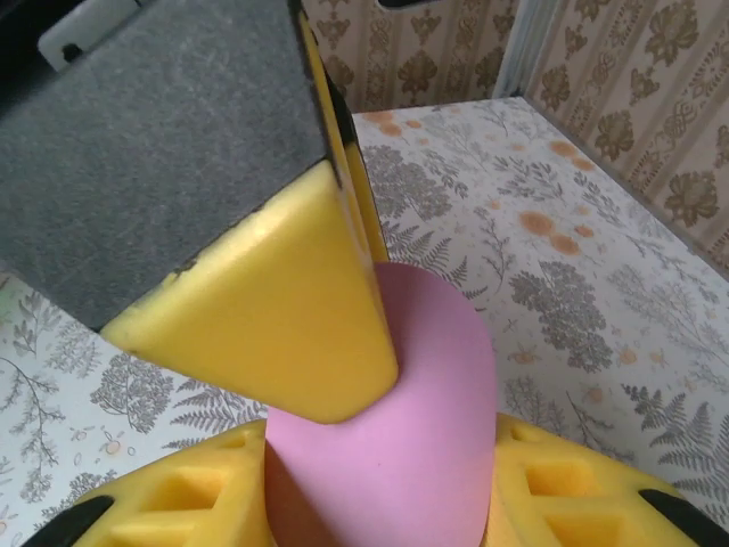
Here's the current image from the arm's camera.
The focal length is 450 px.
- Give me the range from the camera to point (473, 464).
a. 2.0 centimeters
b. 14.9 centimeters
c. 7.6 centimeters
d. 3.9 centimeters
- c
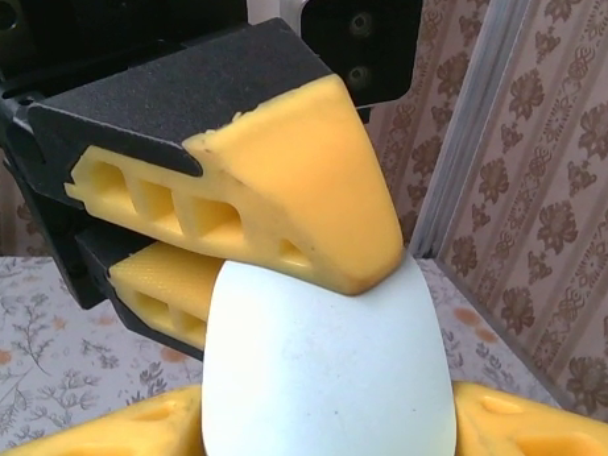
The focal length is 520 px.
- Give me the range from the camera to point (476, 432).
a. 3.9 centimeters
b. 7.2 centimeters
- b
